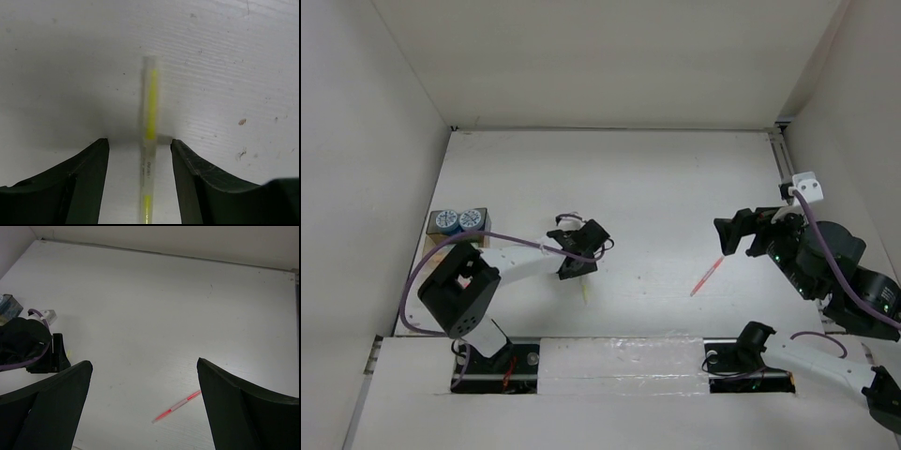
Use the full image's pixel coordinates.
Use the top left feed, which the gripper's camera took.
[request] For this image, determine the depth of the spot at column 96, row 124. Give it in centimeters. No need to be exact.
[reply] Maybe 14 centimeters.
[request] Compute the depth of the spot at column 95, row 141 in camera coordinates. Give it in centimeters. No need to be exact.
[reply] 14 centimeters, roughly.
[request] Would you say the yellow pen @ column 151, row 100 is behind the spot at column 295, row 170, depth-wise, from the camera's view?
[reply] no
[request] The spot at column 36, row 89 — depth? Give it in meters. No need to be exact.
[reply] Roughly 0.13 meters.
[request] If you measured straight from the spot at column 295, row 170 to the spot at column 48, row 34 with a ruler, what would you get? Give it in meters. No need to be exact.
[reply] ~0.20 meters
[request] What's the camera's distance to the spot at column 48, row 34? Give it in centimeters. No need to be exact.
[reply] I'd say 12 centimeters.
